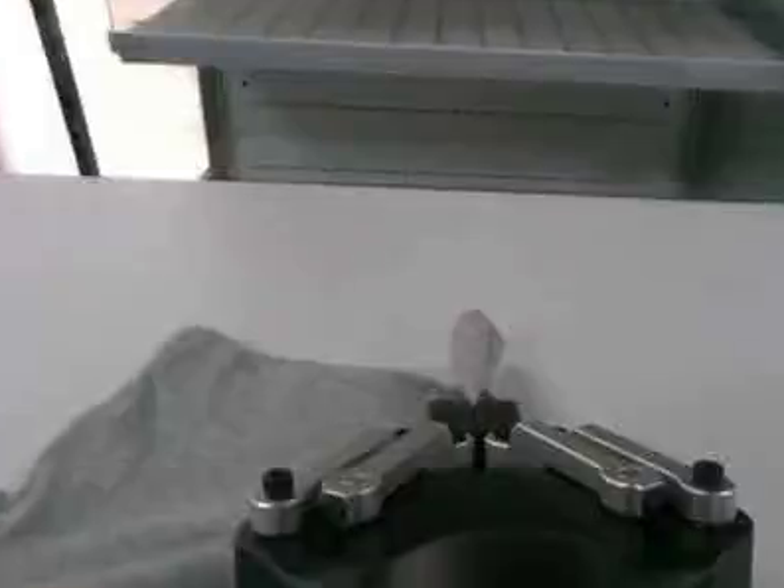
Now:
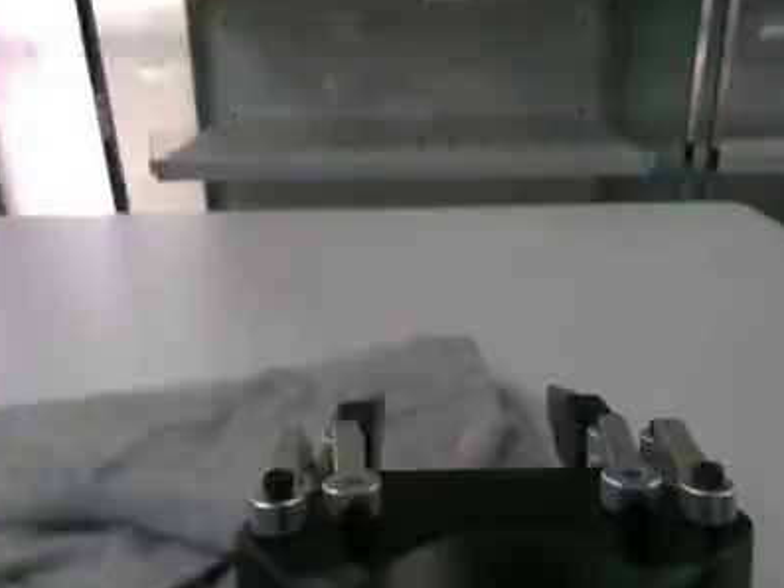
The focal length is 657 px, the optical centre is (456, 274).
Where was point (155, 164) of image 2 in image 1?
[116, 40]
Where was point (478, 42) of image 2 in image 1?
out of view
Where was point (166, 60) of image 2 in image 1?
out of view
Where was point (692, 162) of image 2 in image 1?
out of view
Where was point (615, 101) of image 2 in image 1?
out of view
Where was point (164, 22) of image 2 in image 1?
out of view
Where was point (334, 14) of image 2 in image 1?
out of view
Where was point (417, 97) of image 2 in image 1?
out of view
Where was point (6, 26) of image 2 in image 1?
out of view
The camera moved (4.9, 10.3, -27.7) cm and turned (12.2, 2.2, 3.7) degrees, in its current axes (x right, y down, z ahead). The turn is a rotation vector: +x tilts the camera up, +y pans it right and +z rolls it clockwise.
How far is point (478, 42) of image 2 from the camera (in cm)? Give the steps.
Same point in image 1: out of view, so can't triangulate
Estimated depth ≈ 145.5 cm
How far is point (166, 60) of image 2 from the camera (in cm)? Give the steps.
Same point in image 1: out of view, so can't triangulate
Estimated depth ≈ 163.4 cm
